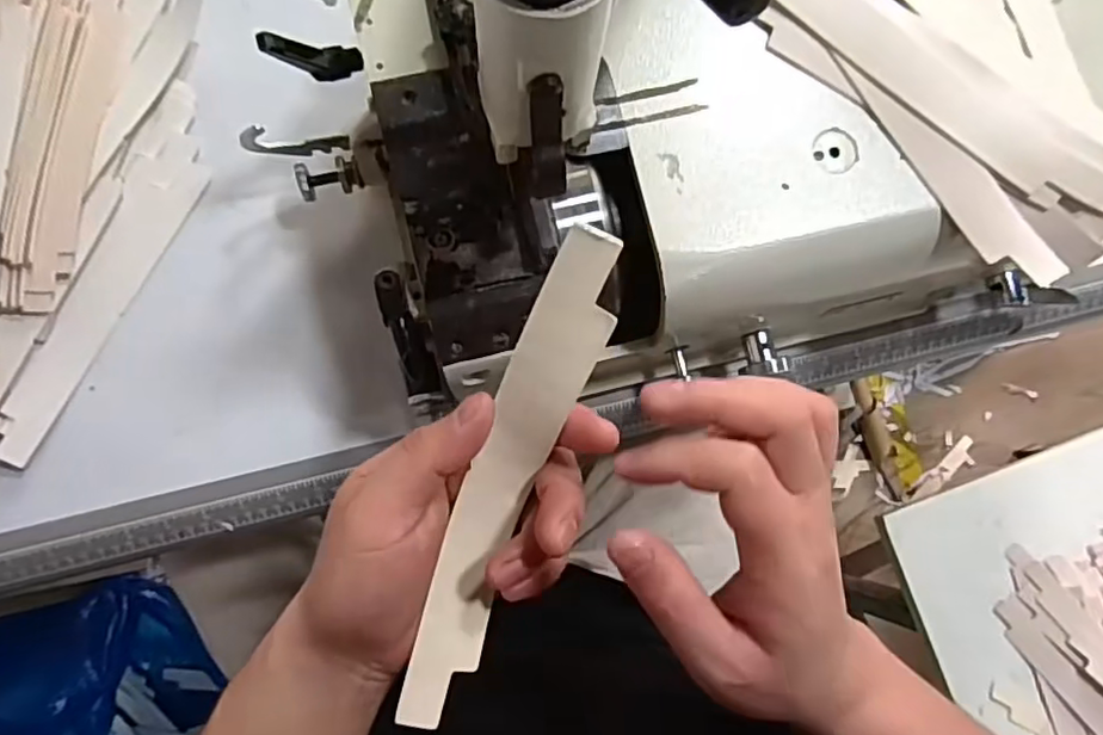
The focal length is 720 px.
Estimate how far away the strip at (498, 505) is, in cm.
28.5
